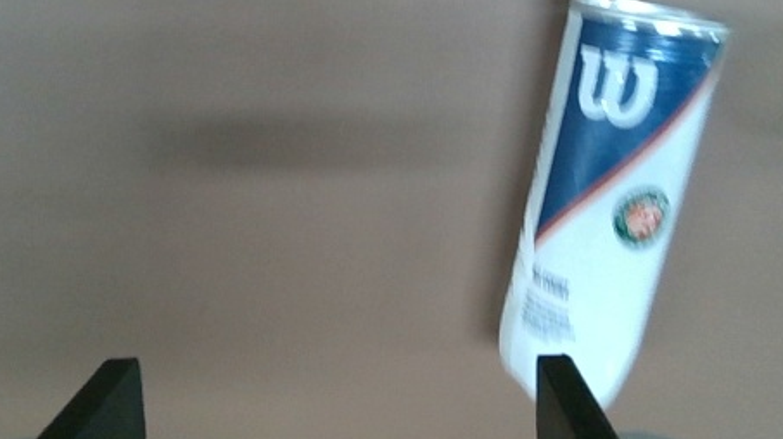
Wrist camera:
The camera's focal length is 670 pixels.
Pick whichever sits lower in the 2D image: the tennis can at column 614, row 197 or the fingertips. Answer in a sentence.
In the 2D image, the fingertips appear lower than the tennis can at column 614, row 197.
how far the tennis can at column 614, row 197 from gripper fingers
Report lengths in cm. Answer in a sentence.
The tennis can at column 614, row 197 lies roughly 18.9 cm from the fingertips.
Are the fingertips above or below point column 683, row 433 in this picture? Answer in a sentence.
In the picture, the fingertips are above point column 683, row 433.
